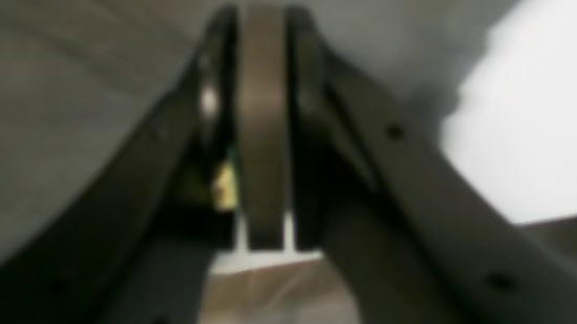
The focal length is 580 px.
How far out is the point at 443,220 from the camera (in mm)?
69

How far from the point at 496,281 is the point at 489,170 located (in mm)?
248

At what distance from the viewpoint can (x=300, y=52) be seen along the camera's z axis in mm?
97

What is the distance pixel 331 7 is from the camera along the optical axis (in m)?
0.187

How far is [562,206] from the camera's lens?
1.192 ft

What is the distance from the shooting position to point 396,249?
0.073 m

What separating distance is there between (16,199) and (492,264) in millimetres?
159

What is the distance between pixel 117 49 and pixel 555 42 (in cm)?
19.1

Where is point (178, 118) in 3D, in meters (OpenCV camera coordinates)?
(-0.017, -0.007, 0.087)

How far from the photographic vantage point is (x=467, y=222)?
6.9cm

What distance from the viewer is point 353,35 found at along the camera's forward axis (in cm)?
19.9

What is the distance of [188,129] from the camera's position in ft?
0.278

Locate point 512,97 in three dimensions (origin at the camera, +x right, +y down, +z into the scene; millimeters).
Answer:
(102, -30, 267)

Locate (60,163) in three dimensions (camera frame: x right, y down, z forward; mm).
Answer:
(-71, 0, 180)

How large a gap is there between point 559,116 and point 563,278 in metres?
0.259

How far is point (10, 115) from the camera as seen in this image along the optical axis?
0.532 ft
